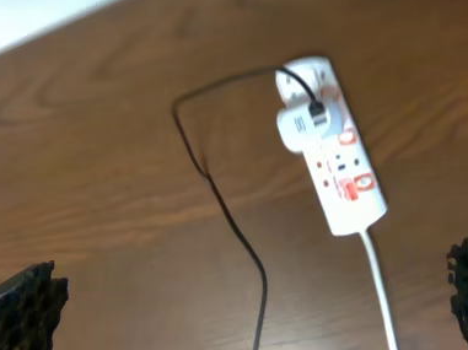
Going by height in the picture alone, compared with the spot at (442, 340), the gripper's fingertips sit higher.
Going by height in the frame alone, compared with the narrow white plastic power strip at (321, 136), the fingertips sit lower.
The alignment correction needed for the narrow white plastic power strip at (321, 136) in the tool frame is 3 inches right and 4 inches down.
